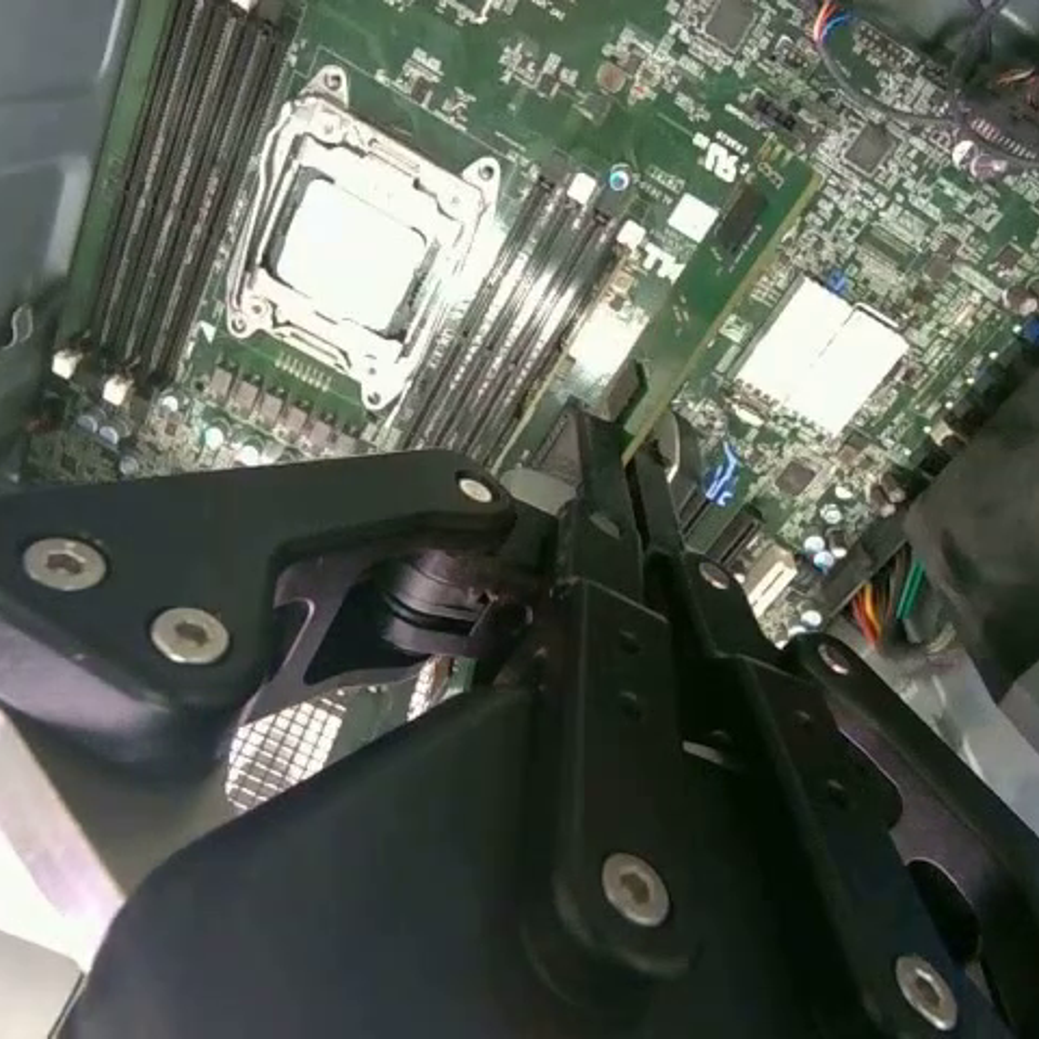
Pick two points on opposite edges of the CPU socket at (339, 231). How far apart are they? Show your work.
True span ~ 7.6 cm
Edge pixels: (258, 186), (459, 297)
Apparent span = sqrt((459 - 258)**2 + (297 - 186)**2) = 230 px
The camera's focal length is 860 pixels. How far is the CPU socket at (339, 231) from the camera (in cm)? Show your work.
Depth = focal length * true span / apparent span = 860 * 7.6 / 230 = 28.4 cm
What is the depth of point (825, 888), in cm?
7.3
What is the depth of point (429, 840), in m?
0.070
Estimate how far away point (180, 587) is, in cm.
7.8
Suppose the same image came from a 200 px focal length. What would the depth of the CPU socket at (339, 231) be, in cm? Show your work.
Depth = focal length * true span / apparent span = 200 * 7.6 / 230 = 6.6 cm
